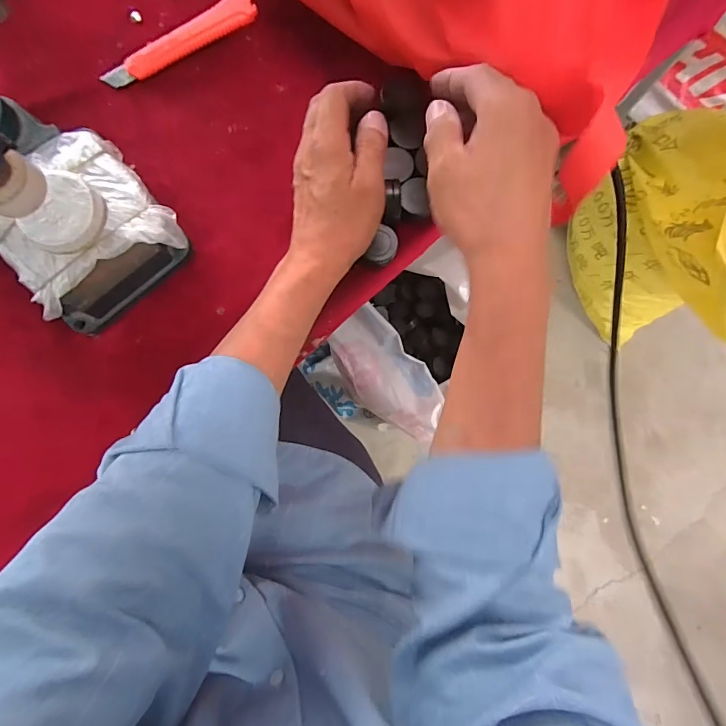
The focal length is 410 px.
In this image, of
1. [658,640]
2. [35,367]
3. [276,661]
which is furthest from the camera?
[658,640]

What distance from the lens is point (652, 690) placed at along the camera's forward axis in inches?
37.99

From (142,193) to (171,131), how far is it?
83 mm

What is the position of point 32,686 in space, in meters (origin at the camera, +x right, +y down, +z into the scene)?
(-0.130, 0.127, 0.160)

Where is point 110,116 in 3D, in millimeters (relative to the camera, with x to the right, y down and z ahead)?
(-222, -217, 349)

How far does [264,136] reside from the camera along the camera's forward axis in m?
0.348

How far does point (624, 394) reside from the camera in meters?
1.072

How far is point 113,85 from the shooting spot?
1.144ft

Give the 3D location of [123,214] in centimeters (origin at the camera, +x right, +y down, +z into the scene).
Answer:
(-18.3, -11.4, 30.6)

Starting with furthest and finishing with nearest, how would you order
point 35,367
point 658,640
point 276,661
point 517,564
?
1. point 658,640
2. point 35,367
3. point 276,661
4. point 517,564

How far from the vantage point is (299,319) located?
11.05 inches

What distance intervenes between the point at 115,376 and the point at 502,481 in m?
0.309

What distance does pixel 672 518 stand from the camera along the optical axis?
3.349ft

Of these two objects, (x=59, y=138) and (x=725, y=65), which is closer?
(x=59, y=138)

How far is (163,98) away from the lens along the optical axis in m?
0.356

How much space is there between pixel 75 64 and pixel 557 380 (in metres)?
1.091

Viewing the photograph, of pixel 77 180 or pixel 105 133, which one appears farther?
pixel 105 133

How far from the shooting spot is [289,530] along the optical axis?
436 millimetres

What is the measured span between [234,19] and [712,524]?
1.360 metres

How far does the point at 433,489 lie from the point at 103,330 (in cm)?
28.9

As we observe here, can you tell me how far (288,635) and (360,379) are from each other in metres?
0.349

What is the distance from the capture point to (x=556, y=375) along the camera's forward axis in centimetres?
106.7

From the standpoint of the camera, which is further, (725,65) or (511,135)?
(725,65)
